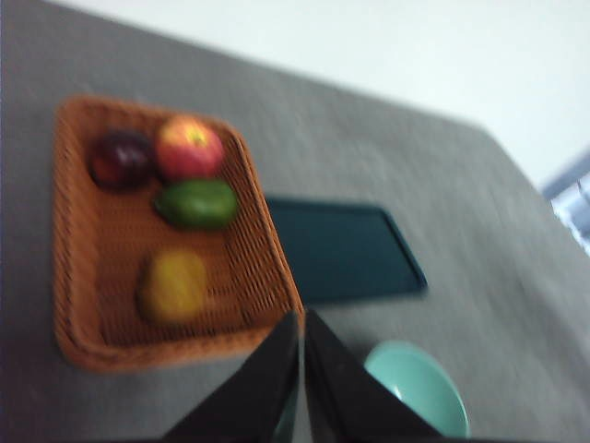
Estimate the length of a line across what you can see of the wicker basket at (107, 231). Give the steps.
Physical span ~ 19.3 cm
Edge pixels: (54, 234), (274, 231)
Span in the image = sqrt((274 - 54)**2 + (234 - 231)**2) = 220 px
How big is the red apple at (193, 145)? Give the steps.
Physical span ~ 6.7 cm
Edge pixels: (156, 150), (221, 143)
Span in the image = sqrt((221 - 156)**2 + (150 - 143)**2) = 65 px
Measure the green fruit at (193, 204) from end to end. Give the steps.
Physical span ~ 8.3 cm
Edge pixels: (153, 204), (237, 204)
Span in the image = 237 - 153 = 84 px
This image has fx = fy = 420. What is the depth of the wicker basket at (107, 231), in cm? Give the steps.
Distance from the camera = focal length * physical span / span in the image = 420 * 19.3 / 220 = 36.8 cm
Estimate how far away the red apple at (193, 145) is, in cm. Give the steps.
Distance from the camera = focal length * physical span / span in the image = 420 * 6.7 / 65 = 43.3 cm
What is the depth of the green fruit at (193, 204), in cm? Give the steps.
Distance from the camera = focal length * physical span / span in the image = 420 * 8.3 / 84 = 41.5 cm
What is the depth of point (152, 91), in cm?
57.9
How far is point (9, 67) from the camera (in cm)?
48.3
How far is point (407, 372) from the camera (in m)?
0.460
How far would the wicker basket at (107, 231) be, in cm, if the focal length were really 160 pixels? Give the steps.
Distance from the camera = focal length * physical span / span in the image = 160 * 19.3 / 220 = 14.0 cm
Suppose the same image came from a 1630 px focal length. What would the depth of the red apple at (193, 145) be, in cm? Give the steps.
Distance from the camera = focal length * physical span / span in the image = 1630 * 6.7 / 65 = 168.0 cm
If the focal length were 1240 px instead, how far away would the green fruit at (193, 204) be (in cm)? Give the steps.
Distance from the camera = focal length * physical span / span in the image = 1240 * 8.3 / 84 = 122.5 cm
